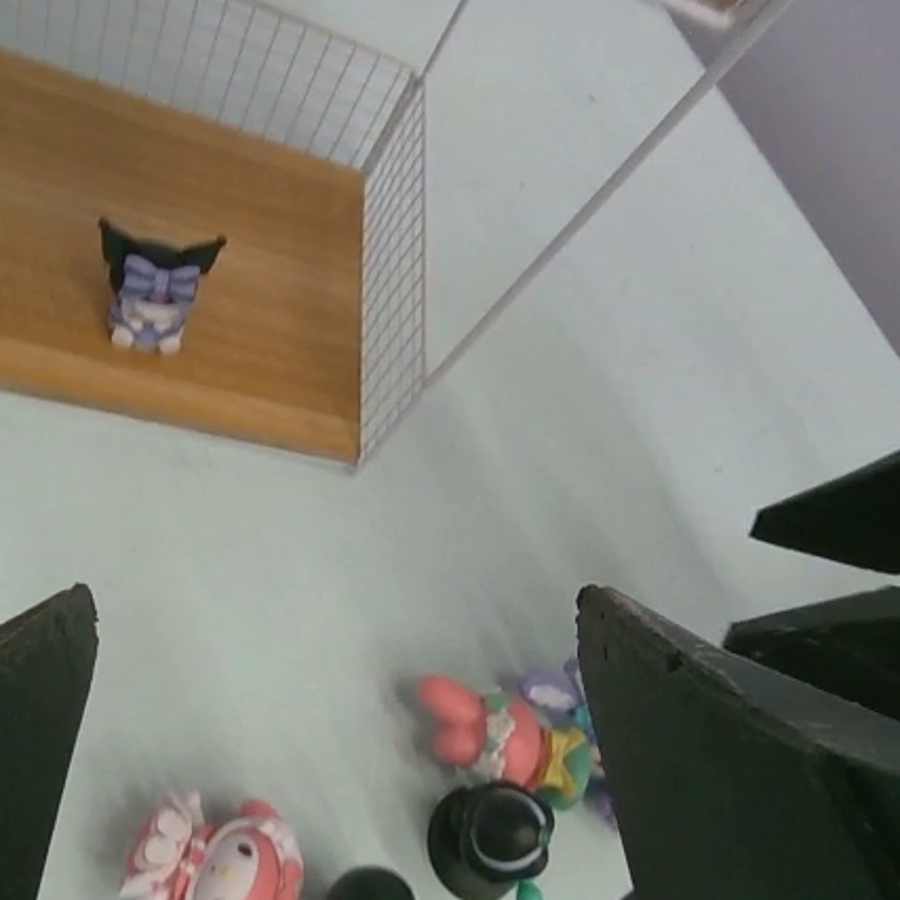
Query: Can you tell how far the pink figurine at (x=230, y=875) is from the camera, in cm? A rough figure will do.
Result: 27
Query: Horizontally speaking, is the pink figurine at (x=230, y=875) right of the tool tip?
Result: no
